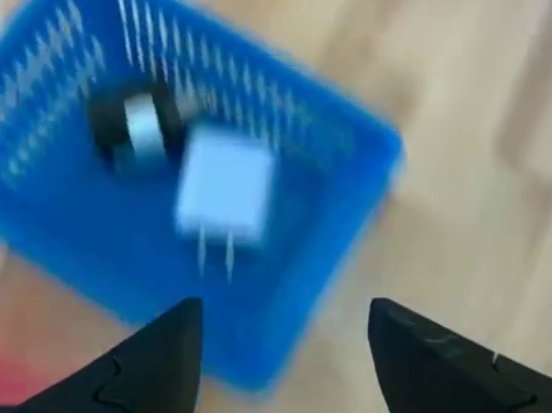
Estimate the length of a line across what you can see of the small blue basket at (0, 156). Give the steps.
Real size ≈ 12.3 cm
Edges: (76, 289), (235, 33)
Size in pixels = √((235 − 76)² + (289 − 33)²) = 301 px
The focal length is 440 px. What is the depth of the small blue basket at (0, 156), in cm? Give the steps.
Depth = focal length × real size ÷ size in pixels = 440 × 12.3 ÷ 301 = 18.0 cm
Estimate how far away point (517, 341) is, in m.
0.239
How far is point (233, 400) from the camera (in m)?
0.221
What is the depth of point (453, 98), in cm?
26.3
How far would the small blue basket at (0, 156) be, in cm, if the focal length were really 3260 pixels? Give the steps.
Depth = focal length × real size ÷ size in pixels = 3260 × 12.3 ÷ 301 = 133.2 cm
